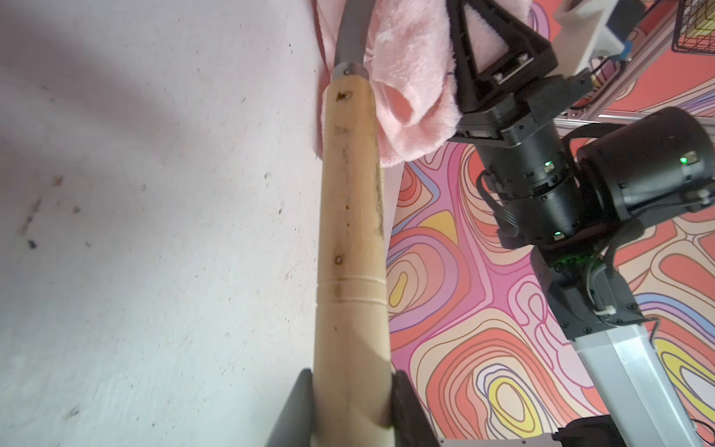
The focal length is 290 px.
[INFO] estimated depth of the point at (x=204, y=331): 149 millimetres
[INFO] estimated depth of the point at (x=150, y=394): 123 millimetres
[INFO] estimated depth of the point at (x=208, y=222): 138 millimetres
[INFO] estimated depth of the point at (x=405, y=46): 193 millimetres
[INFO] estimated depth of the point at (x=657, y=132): 214 millimetres
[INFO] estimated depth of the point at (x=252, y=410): 213 millimetres
